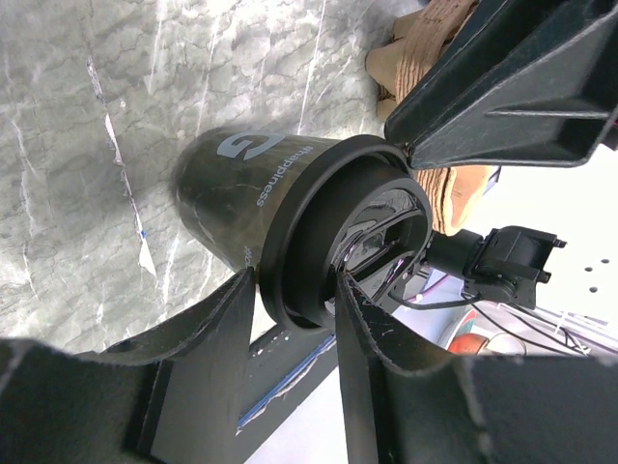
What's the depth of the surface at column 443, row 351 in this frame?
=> It's 0.075 metres away.
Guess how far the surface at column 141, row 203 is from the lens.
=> It's about 0.188 metres away.
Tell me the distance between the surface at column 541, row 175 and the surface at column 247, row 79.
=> I'd say 0.625 metres.
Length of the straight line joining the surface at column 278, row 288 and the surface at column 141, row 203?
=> The distance is about 0.096 metres.
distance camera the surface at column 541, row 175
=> About 0.653 metres.
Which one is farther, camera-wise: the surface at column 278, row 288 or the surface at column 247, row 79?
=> The farther one is the surface at column 247, row 79.
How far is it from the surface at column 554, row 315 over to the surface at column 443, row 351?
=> I get 0.799 metres.
